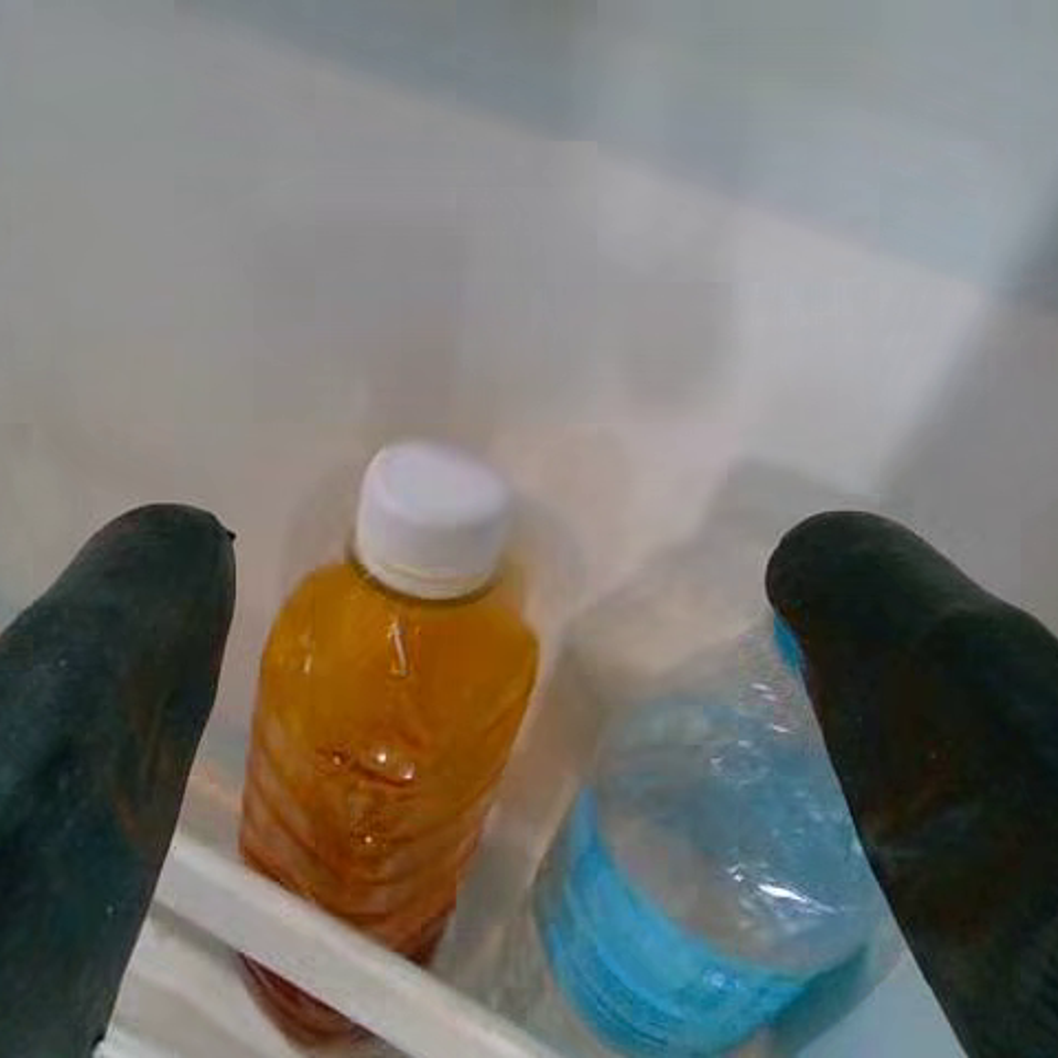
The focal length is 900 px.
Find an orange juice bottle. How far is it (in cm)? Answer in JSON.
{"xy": [389, 728], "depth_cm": 16.3}
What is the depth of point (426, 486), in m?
0.16
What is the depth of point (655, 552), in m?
0.18
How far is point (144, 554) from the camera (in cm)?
8.3
